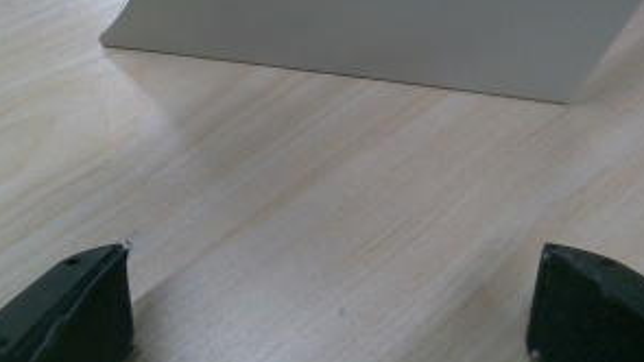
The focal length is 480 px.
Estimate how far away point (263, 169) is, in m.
0.126
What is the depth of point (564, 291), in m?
0.080
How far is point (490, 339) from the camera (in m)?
0.104
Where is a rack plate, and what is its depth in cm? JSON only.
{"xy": [387, 27], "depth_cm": 12.6}
